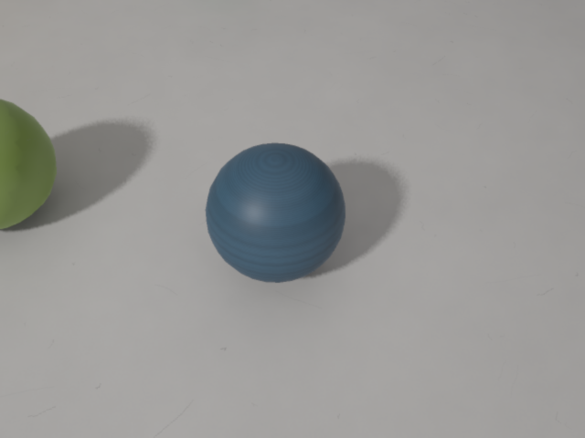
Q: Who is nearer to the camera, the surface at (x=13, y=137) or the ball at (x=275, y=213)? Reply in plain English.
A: The ball at (x=275, y=213) sits closer.
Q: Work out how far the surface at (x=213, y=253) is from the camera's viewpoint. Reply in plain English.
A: Maybe 0.226 metres.
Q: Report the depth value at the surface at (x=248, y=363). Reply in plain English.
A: Looks like 0.189 metres.
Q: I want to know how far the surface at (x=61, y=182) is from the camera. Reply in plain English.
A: Close to 0.256 metres.
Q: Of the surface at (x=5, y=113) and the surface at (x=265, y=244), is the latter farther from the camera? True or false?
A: False.
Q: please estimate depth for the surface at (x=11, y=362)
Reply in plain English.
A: It's 0.188 metres away.
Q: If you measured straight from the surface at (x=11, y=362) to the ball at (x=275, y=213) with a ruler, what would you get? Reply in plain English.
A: About 0.115 metres, straight-line.
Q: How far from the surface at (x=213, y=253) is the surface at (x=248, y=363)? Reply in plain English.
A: I'd say 0.057 metres.
